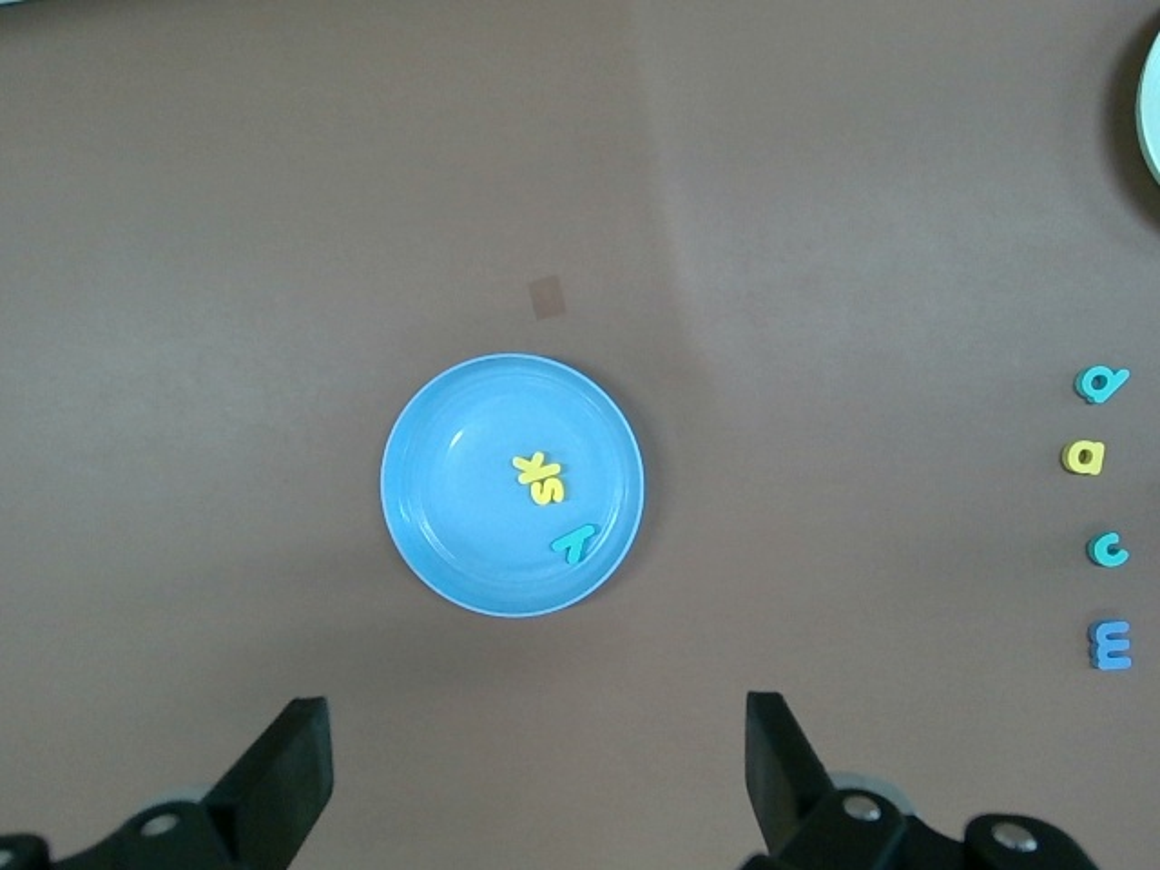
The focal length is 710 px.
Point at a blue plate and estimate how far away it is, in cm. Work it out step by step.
Position in the image: (468, 526)
Edges: (381, 484), (642, 484)
Size in the image = 642 − 381 = 261 px
Actual size ≈ 19.7 cm
Depth = focal length × actual size / size in the image = 710 × 19.7 / 261 = 53.6 cm
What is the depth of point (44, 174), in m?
0.561
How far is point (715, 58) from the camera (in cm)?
52.0
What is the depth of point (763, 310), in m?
0.528
